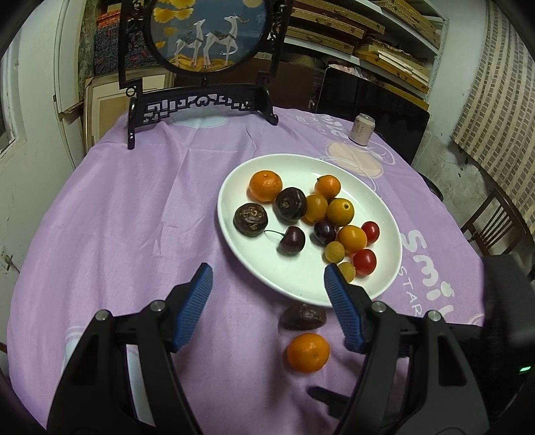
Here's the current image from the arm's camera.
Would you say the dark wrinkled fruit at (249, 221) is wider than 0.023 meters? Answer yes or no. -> Yes.
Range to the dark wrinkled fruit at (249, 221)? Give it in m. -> 0.227
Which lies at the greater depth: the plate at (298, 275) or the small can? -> small can
